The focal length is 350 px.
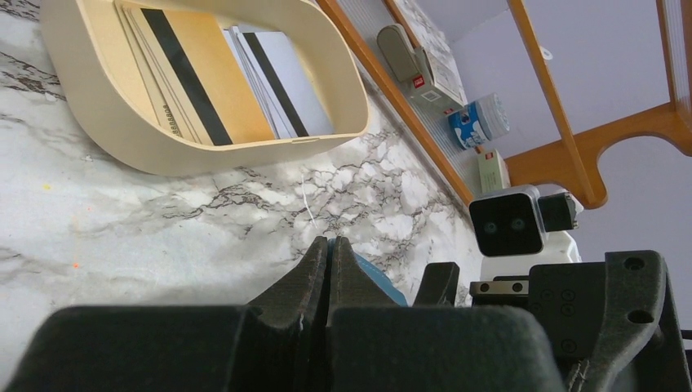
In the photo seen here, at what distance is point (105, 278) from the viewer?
0.459 feet

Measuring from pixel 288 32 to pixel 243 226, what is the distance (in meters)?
0.160

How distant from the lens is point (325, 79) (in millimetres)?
289

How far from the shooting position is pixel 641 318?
14.0 cm

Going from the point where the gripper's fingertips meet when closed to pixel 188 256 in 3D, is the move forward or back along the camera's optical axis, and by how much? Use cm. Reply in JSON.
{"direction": "forward", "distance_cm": 2.1}

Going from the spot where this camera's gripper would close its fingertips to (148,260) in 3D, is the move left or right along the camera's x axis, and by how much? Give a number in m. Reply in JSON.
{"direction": "left", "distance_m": 0.081}

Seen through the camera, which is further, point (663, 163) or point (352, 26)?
point (663, 163)

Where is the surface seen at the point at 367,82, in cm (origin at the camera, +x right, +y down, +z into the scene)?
(2.0, -12.8, 38.5)

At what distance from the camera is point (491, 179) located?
1.854ft

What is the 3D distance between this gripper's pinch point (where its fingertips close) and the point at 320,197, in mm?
118

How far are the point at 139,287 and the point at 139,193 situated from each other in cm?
4.3

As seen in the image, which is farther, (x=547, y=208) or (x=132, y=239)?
(x=547, y=208)

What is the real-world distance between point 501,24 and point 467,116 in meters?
0.389

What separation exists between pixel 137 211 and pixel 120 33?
0.088m

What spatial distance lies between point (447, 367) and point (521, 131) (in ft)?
2.488

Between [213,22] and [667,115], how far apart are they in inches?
24.45

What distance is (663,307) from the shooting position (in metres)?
0.142

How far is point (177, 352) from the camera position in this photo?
31 millimetres

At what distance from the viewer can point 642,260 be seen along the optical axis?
6.30 inches

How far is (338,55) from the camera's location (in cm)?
27.8

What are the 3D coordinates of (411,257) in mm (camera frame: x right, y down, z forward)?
(62, 57, 352)

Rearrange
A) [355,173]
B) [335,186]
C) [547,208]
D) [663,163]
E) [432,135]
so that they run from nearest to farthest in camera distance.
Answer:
[547,208] → [335,186] → [355,173] → [432,135] → [663,163]

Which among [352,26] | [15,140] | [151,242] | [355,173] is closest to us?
[15,140]

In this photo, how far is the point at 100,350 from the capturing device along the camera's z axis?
0.031m

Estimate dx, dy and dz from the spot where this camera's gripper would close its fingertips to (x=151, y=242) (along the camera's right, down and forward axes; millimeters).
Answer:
(-82, 0, 9)

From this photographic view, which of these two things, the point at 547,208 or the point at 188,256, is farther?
the point at 547,208

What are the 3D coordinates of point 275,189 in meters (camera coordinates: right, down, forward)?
(-0.048, -0.007, 0.229)
